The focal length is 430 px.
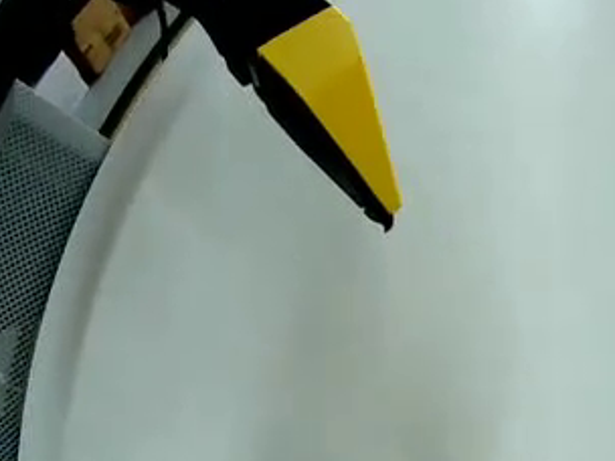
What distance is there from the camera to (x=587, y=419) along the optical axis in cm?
11.9

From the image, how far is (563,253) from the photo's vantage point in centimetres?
15.0

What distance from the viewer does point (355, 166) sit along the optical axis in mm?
99

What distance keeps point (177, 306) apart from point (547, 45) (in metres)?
0.237

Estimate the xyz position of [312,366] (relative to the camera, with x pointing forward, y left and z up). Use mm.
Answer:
(158, -1, -51)

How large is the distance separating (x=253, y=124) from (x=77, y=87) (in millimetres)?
1458

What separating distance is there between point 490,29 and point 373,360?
0.199 m

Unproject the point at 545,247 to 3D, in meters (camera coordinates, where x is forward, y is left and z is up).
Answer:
(0.153, -0.094, -0.004)

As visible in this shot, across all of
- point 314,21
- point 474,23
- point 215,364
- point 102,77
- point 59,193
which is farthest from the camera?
point 102,77

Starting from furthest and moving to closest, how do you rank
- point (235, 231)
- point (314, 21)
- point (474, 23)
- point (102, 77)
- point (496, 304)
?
point (102, 77) > point (474, 23) > point (235, 231) > point (496, 304) > point (314, 21)

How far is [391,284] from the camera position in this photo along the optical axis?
0.537 feet

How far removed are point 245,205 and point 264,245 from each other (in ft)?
0.080

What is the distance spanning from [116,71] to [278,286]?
157.2cm

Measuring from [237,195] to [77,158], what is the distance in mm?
134

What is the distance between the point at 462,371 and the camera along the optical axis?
14.1cm

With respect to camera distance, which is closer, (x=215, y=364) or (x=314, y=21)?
(x=314, y=21)

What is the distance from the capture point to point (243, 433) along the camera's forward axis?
0.504 ft

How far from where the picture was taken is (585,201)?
0.514 ft

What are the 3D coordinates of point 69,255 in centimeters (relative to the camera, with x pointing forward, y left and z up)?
(22.5, 14.0, -0.7)

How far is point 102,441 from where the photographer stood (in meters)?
0.170

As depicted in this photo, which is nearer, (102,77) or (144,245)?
(144,245)

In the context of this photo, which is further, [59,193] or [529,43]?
[59,193]

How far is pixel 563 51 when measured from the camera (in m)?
0.199
